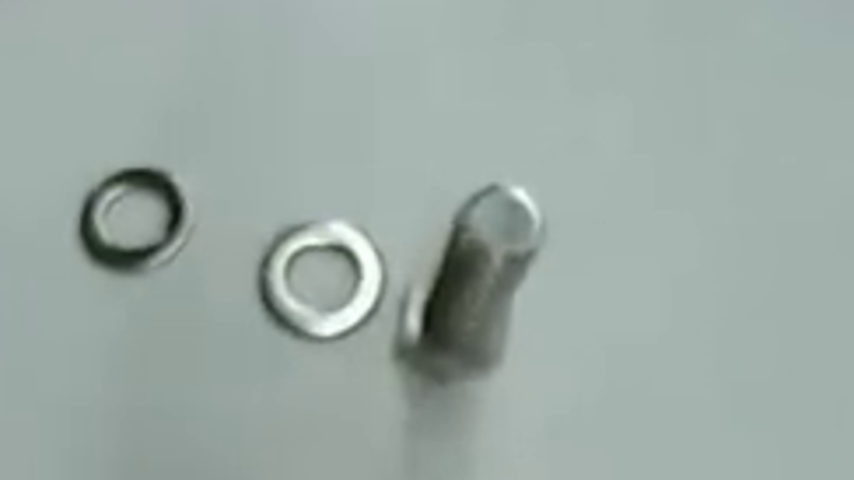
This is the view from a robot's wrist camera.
Do you know how wide the small washer seen at (309, 320) is? No need to be exact. Approximately 0.03 metres.
Need depth of the small washer seen at (309, 320) from the camera. No need to be exact. It's roughly 0.21 metres from the lens.
